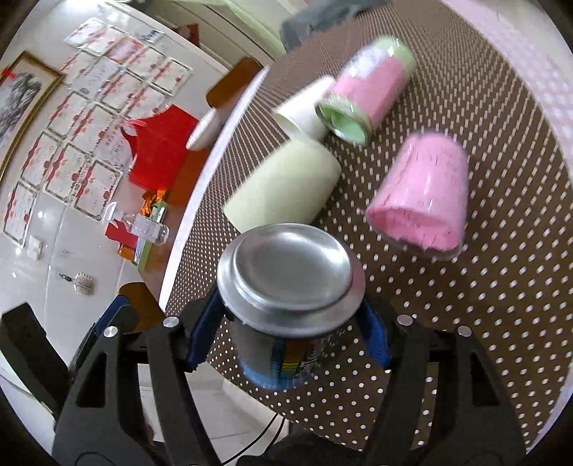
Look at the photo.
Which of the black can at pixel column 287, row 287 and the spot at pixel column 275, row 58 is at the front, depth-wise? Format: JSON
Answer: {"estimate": "black can at pixel column 287, row 287"}
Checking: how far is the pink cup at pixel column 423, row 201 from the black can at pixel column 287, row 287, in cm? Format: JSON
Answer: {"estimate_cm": 8.0}
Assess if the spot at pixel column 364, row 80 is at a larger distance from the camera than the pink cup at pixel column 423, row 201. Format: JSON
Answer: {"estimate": true}
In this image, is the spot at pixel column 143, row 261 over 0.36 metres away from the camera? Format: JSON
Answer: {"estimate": true}
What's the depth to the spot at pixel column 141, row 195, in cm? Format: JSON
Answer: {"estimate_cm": 95.2}
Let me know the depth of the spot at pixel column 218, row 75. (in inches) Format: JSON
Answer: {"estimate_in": 51.0}
